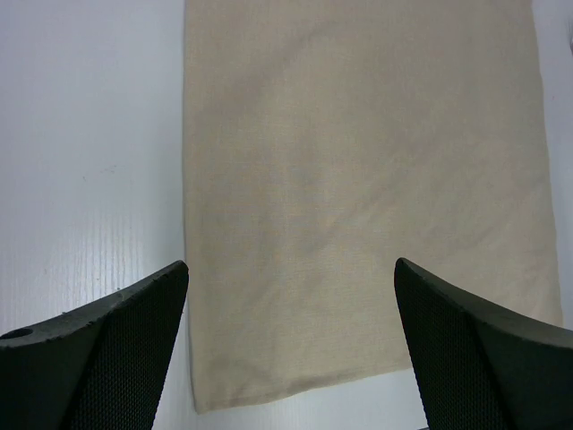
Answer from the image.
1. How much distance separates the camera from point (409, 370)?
38.9cm, roughly.
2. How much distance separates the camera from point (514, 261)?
45.8cm, roughly.
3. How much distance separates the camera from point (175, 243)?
31.8cm, roughly.
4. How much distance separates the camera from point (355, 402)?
36.5cm, roughly.
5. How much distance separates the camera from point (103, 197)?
30.1cm, roughly.
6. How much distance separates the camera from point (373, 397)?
37.2cm, roughly.
